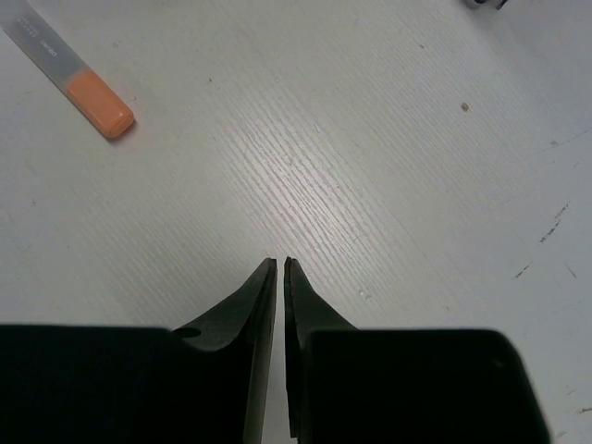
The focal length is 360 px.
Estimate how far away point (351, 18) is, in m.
0.266
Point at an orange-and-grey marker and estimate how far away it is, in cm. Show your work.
Position in the image: (40, 42)
Endpoints: (50, 78), (76, 53)
Size in pixels = √((76 − 50)² + (78 − 53)²) = 36 px
Actual size ≈ 2.4 cm
Depth = focal length × actual size / size in pixels = 360 × 2.4 / 36 = 24.0 cm
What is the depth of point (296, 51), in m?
0.261
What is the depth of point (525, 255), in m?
0.260
